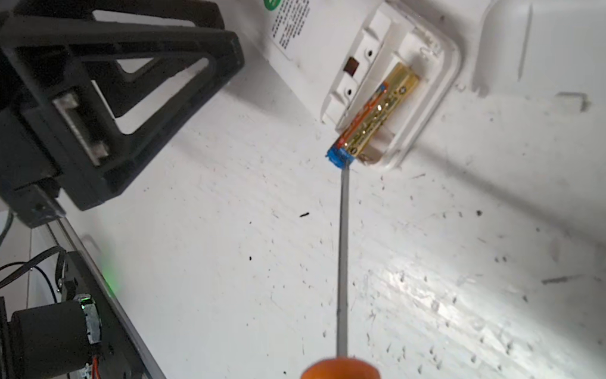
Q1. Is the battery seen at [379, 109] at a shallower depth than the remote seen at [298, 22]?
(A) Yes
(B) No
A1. A

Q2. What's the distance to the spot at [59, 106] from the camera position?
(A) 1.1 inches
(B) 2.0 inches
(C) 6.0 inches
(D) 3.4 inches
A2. C

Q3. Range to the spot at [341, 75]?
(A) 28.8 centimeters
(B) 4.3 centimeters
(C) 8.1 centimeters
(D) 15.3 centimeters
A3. D

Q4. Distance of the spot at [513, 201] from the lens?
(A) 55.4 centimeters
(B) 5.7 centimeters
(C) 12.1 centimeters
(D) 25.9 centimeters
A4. C

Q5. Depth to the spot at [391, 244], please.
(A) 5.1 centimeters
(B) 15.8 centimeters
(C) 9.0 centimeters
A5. B

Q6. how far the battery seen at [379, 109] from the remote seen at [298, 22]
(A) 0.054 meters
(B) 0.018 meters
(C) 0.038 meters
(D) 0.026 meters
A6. A

